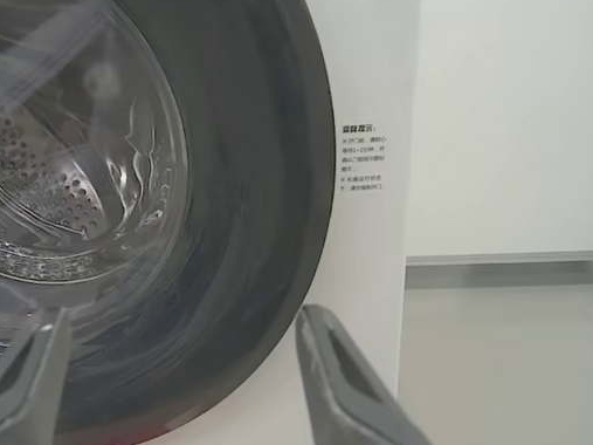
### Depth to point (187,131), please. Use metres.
0.410

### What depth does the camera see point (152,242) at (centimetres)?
45.0

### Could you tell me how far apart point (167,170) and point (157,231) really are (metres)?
0.049

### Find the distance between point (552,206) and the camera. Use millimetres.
1108

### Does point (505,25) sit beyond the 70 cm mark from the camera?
Yes.

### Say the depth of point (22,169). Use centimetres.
45.0

